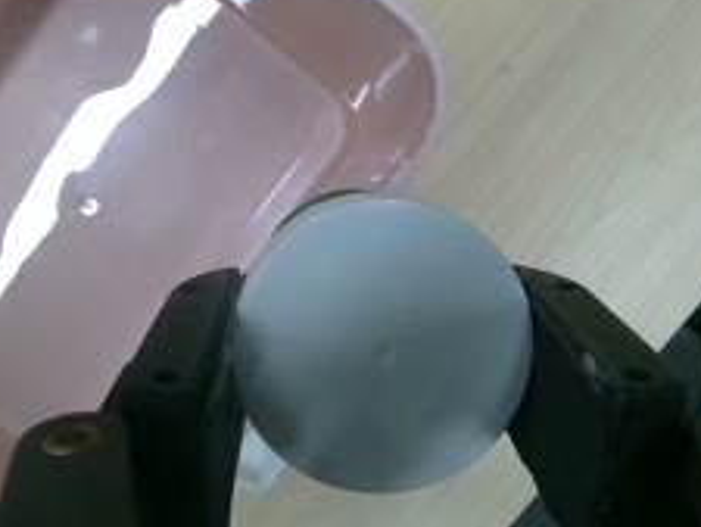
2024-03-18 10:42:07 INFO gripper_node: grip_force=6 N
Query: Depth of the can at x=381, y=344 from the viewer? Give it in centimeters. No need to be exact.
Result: Estimated at 9 cm.
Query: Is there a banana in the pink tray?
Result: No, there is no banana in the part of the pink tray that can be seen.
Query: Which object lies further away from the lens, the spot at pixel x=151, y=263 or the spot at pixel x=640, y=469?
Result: The spot at pixel x=151, y=263 sits farther back.
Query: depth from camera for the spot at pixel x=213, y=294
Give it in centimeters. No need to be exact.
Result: It's roughly 10 cm from the lens.
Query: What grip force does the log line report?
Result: The log line reports a grip force of 6 N.
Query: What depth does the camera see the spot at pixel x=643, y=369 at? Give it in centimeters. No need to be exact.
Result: Somewhere near 8 cm.
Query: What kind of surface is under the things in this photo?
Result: They are on a light surface with a wood-grain look.
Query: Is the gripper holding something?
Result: Yes, there is an object held between its two black fingers.
